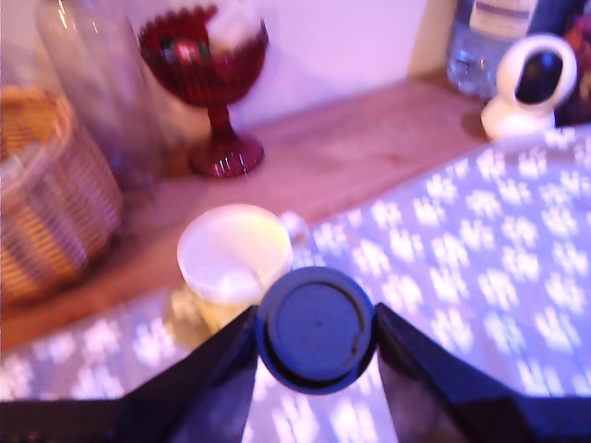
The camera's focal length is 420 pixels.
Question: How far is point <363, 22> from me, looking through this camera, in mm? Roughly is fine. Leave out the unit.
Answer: 549

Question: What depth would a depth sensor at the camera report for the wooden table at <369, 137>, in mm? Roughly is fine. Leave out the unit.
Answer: 533

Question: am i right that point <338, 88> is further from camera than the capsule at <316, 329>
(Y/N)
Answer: Y

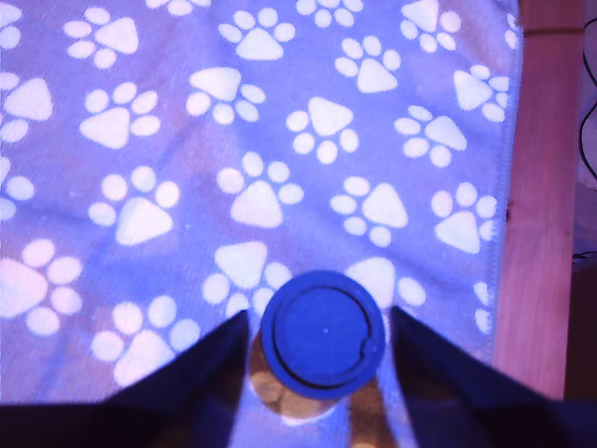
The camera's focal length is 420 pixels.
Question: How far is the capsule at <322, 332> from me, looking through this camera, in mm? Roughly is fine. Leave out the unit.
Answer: 117

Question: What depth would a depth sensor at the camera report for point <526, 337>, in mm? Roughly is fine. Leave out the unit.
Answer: 168

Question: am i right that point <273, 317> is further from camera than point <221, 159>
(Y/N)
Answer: N

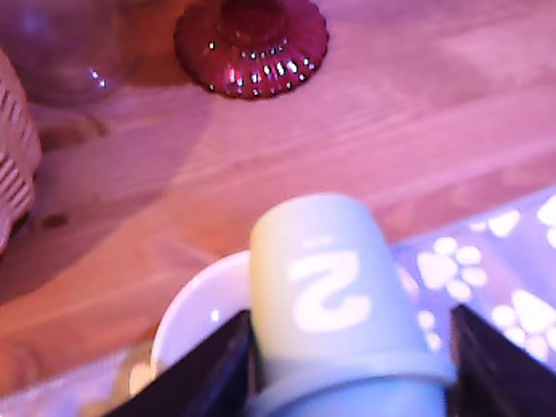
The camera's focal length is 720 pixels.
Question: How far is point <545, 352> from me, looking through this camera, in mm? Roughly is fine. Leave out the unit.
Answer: 331

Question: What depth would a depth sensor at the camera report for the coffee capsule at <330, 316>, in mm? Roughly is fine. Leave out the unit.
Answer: 113

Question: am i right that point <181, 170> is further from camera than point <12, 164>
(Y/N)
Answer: Y

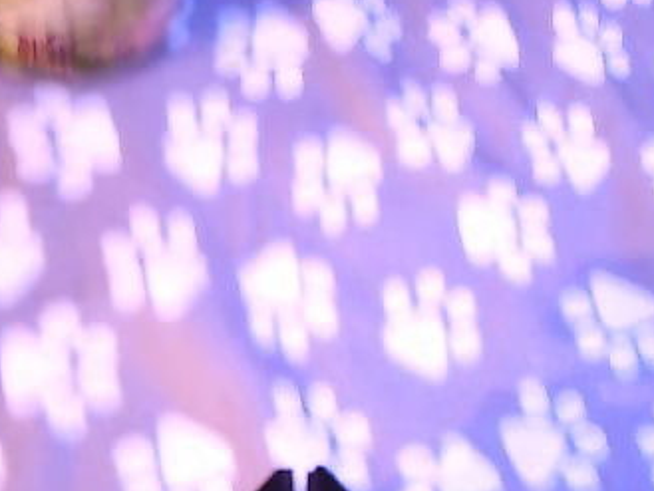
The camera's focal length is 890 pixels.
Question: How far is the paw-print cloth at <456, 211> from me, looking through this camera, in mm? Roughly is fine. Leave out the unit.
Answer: 291

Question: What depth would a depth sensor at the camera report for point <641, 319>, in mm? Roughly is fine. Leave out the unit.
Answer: 291

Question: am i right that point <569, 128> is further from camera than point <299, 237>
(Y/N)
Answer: Y

